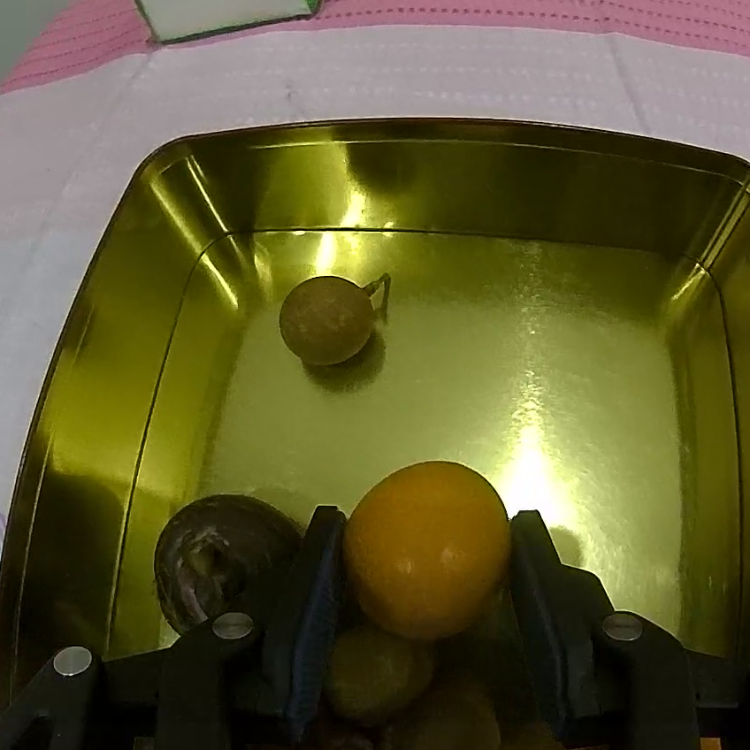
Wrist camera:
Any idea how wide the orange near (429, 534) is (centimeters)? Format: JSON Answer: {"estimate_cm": 3}
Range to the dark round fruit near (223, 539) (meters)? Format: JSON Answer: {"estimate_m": 0.11}
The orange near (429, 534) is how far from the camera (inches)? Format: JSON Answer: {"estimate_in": 4}
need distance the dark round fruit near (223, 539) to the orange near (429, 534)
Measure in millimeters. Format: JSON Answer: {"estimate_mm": 48}
